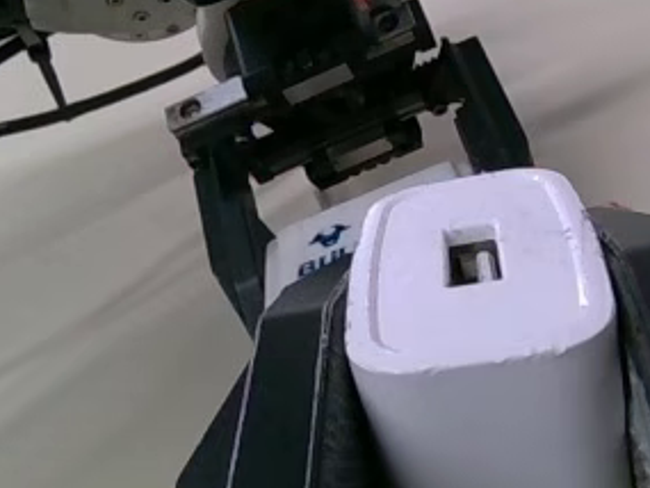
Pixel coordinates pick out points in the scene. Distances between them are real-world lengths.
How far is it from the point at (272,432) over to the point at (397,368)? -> About 0.011 m apart.
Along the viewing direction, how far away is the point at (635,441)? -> The depth is 0.073 m.
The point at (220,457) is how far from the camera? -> I'd estimate 0.068 m.
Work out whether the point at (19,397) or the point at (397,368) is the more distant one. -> The point at (19,397) is farther.
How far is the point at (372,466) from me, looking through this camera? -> Maybe 0.076 m.
